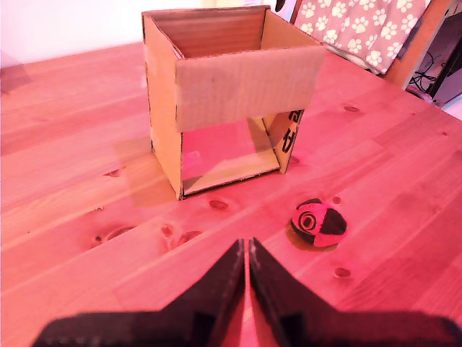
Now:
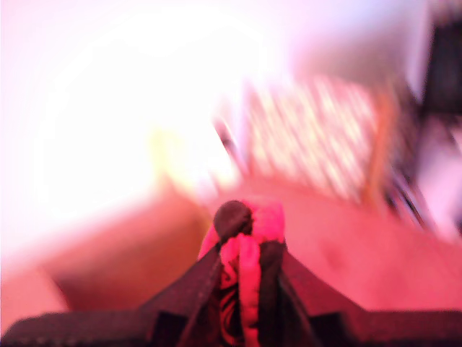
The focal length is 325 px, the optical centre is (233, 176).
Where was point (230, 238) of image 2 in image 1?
moved
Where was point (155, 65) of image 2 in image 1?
out of view
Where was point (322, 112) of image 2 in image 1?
out of view
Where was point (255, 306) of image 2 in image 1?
moved
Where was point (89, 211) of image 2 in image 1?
[132, 15]
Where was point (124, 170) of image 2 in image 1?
out of view
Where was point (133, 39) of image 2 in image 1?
out of view
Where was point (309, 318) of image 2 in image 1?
on the gripper
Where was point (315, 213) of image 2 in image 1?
[339, 70]
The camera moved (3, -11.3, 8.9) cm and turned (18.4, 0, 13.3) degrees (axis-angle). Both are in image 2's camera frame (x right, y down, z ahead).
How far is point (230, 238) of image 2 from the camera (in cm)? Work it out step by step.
Same point in image 1: it moved, so can't triangulate
Estimated depth ~ 10.4 cm
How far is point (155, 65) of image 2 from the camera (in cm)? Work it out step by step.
Same point in image 1: out of view, so can't triangulate
Estimated depth ~ 59.6 cm
